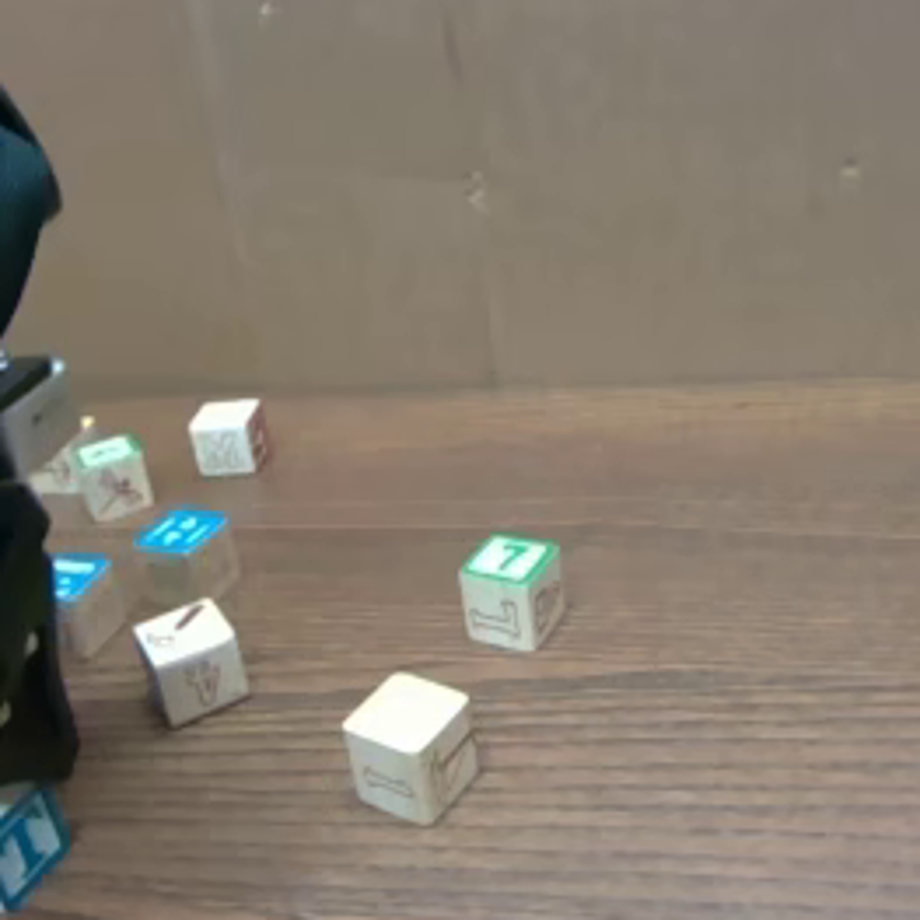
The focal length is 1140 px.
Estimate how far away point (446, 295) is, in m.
0.640
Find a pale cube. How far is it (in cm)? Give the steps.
Position in the image: (407, 732)
Edge pixels: (362, 799), (463, 697)
Size in the image = √((463 - 362)² + (799 - 697)²) = 144 px
Real size ≈ 4.6 cm
Distance from the camera = focal length × real size / size in the image = 1140 × 4.6 / 144 = 36.4 cm
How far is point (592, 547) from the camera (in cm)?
48.5
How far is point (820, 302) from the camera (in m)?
0.590
